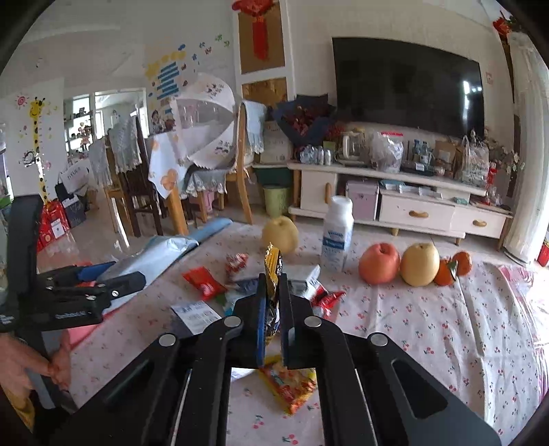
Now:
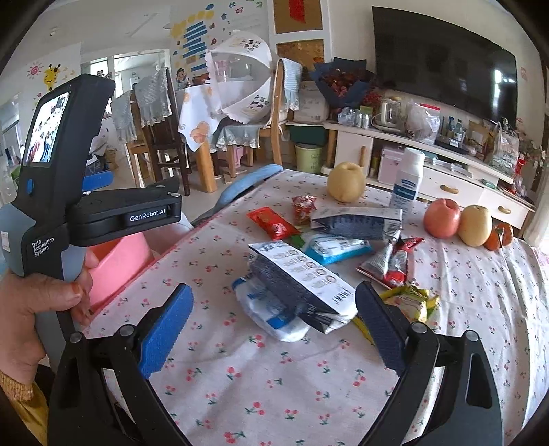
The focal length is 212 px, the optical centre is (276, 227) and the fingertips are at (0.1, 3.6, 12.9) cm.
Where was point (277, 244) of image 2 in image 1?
[195, 305]
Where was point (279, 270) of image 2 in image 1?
[186, 330]
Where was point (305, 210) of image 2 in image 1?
[234, 269]
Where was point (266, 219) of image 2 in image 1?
[197, 280]
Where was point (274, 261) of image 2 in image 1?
[186, 322]
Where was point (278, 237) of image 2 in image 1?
[205, 297]
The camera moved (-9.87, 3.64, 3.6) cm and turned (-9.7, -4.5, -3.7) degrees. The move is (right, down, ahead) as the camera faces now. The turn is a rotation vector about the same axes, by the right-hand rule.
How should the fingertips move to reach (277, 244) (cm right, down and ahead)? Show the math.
Match in image 1: (195, 305)
Lens distortion: too large to triangulate
Depth by eye ≈ 26.0 cm
Right of the camera = (x - centre x) × depth / focal length = (277 - 276) × 26.0 / 212 = 0.1 cm
Down from the camera = (y - centre y) × depth / focal length = (244 - 227) × 26.0 / 212 = 2.1 cm
From the fingertips = (right, down, depth) - fingertips = (0.1, 2.1, 26.0) - (0.1, 3.6, 12.9) = (0.0, -1.5, 13.1) cm
Between the fingers? no
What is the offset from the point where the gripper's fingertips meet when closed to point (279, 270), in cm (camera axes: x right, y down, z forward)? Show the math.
Match in image 1: (186, 330)
Lens distortion: too large to triangulate
Depth by eye ≈ 20.8 cm
Right of the camera = (x - centre x) × depth / focal length = (279 - 276) × 20.8 / 212 = 0.3 cm
Down from the camera = (y - centre y) × depth / focal length = (270 - 227) × 20.8 / 212 = 4.2 cm
From the fingertips = (right, down, depth) - fingertips = (0.3, 4.2, 20.8) - (0.1, 3.6, 12.9) = (0.2, 0.6, 7.9) cm
Between the fingers? no
